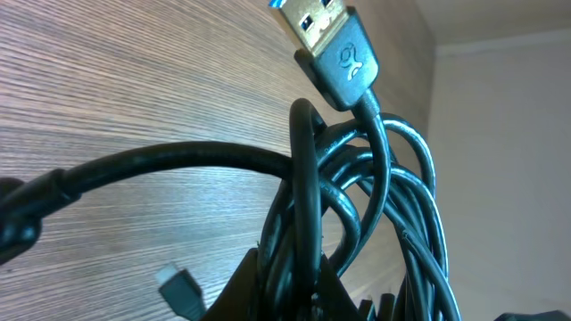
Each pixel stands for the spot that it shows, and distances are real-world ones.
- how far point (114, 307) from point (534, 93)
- 92.6 centimeters.
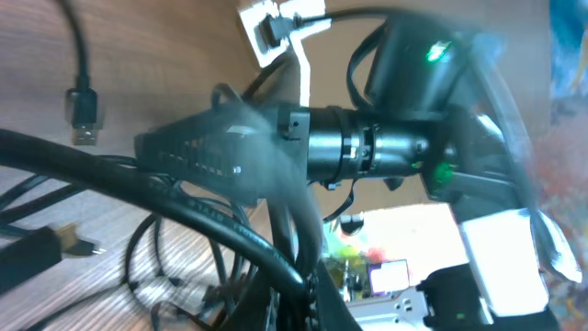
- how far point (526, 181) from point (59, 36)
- 45.6 centimeters.
